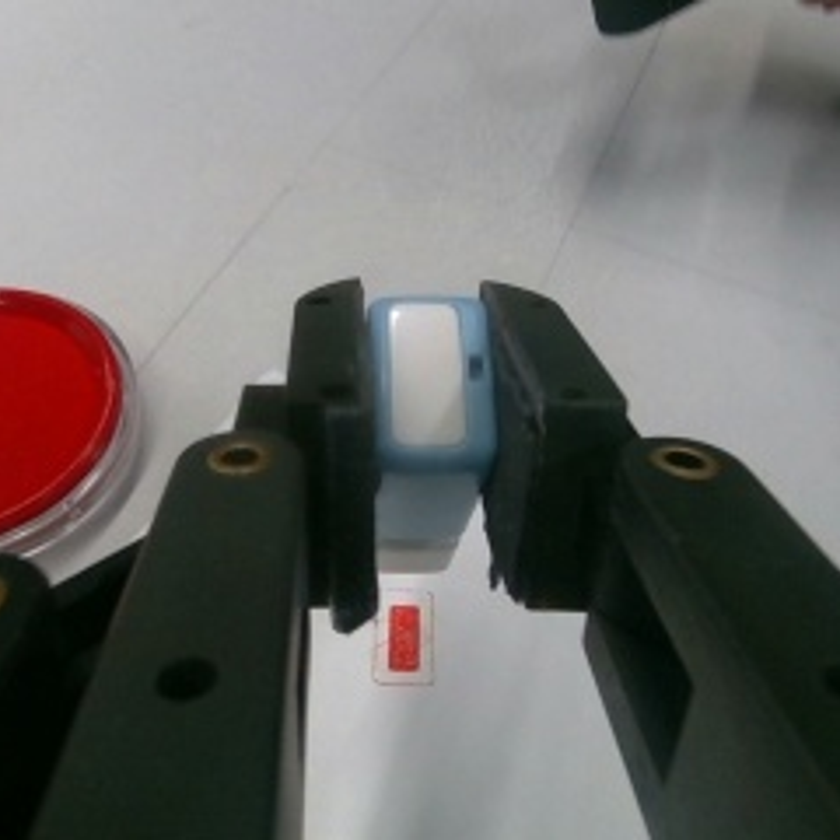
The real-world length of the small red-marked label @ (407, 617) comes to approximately 2.0 cm.
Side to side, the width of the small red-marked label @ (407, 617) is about 1.3 cm.
